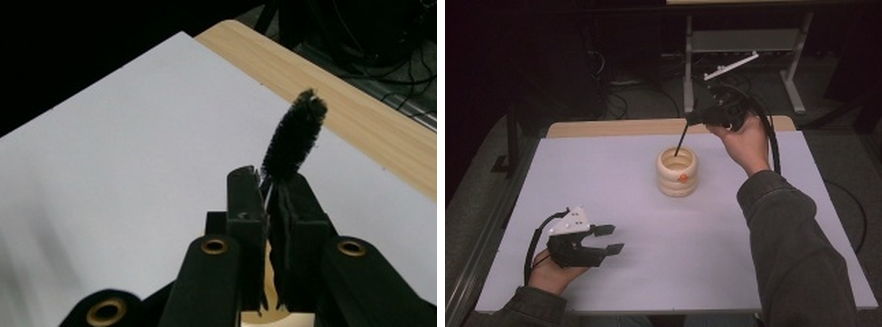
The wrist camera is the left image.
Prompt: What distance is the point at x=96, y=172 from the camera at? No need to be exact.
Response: 43 centimeters

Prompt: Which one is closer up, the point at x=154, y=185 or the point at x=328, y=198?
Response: the point at x=328, y=198

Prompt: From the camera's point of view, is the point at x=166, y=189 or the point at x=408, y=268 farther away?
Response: the point at x=166, y=189

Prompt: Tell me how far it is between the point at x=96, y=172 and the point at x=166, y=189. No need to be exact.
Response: 10 centimeters

